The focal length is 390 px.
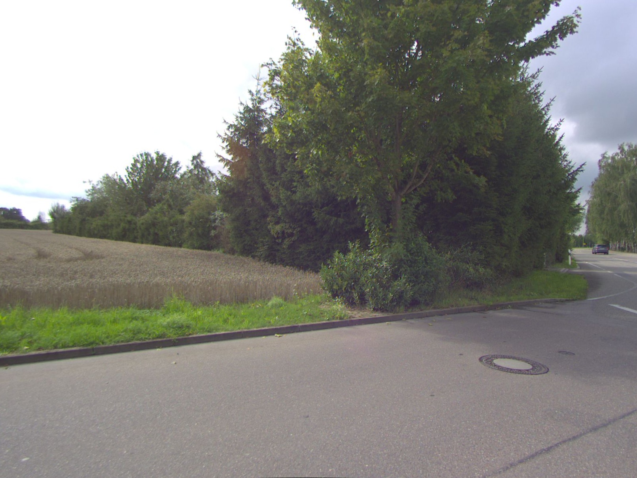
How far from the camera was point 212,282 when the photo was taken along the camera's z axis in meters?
7.89

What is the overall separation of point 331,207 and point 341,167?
7.38 metres

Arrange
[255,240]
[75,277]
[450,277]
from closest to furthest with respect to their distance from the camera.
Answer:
[75,277] < [450,277] < [255,240]

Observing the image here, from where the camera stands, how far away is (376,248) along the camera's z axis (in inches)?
381

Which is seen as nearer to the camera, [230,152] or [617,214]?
[230,152]

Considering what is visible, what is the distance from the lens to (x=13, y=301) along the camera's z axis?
6.09 m

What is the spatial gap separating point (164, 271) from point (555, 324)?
27.3ft

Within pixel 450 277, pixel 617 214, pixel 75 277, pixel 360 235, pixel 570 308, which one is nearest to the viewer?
pixel 75 277

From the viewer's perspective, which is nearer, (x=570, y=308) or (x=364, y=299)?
(x=364, y=299)

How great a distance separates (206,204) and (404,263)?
19.6m

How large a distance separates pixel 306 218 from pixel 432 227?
212 inches

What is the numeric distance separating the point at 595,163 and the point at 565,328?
7945cm

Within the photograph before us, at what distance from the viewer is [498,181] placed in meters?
11.5

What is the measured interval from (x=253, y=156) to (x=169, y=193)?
61.8 ft

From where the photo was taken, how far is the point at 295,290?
358 inches

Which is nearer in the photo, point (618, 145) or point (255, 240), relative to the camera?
point (255, 240)

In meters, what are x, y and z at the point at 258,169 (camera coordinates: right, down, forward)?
(-2.95, -3.25, 19.00)

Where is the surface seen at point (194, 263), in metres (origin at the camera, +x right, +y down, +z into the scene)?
(-4.14, 0.78, 12.92)

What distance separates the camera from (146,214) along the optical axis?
31.2 meters

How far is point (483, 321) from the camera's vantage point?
7439mm

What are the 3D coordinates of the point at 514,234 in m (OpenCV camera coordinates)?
(6.56, -0.14, 13.32)

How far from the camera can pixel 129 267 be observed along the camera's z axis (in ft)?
33.4

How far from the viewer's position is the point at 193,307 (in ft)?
22.8
